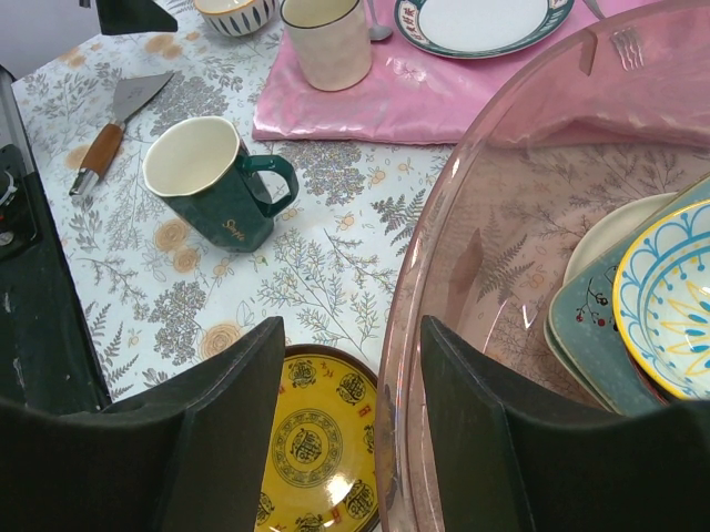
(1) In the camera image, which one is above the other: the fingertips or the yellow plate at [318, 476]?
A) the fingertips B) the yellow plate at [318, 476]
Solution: A
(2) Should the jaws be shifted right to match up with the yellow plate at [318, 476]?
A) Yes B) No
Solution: B
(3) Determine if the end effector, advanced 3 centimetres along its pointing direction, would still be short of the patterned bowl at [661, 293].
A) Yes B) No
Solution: A
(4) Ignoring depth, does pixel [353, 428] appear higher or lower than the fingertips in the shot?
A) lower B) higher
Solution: A
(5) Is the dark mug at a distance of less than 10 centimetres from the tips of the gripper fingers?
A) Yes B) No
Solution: B
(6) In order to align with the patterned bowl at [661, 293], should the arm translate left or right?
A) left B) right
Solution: B
